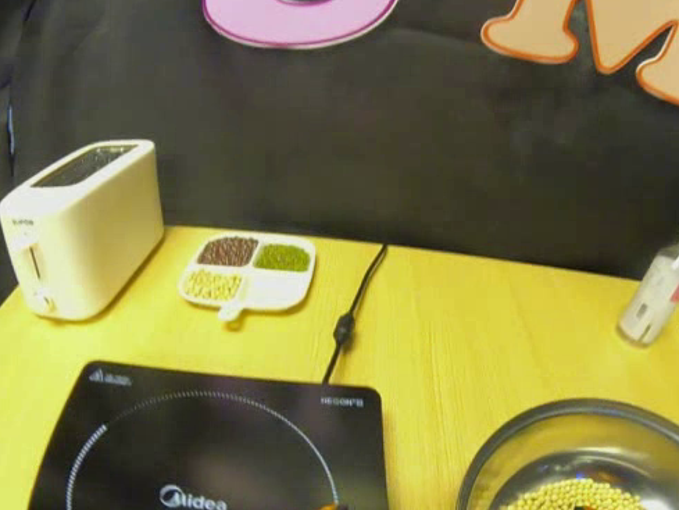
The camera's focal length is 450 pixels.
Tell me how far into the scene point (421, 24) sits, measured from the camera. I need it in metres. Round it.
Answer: It's 0.44 m away.
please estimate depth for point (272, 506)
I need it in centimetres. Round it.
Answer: I'd estimate 24 cm.
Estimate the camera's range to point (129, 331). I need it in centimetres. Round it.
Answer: 44 cm from the camera.
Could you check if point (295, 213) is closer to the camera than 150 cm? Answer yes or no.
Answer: Yes.
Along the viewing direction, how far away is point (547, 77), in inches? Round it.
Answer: Point (547, 77) sits about 18 in away.
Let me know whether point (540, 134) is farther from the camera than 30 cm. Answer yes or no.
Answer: Yes.
